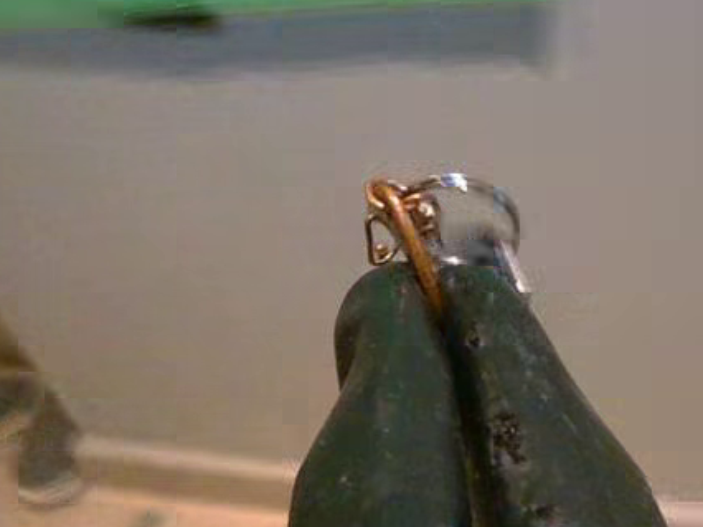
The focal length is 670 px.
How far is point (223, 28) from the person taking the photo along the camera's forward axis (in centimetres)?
45.4

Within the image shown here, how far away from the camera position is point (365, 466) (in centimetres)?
5.9

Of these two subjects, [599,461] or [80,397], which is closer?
[599,461]

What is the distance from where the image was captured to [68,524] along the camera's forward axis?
889 mm

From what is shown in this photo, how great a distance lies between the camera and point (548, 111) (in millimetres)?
441

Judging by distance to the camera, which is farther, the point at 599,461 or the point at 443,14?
the point at 443,14

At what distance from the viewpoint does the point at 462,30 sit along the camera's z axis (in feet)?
1.36

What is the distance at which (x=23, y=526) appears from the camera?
0.90 metres

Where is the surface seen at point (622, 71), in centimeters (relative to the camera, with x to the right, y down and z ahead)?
(17.3, -12.2, 41.6)

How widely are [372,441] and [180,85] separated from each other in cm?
47.4

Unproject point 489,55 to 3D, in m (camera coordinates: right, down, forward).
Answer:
(0.088, -0.134, 0.423)

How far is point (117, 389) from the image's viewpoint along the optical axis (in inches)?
31.49

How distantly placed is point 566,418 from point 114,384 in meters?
0.80

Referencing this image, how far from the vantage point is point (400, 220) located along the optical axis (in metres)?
0.09

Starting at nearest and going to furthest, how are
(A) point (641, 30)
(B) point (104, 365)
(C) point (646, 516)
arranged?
1. (C) point (646, 516)
2. (A) point (641, 30)
3. (B) point (104, 365)

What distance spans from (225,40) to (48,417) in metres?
0.63

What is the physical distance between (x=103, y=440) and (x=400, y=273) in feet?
2.86

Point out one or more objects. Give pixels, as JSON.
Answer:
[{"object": "keys", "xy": [443, 215]}]
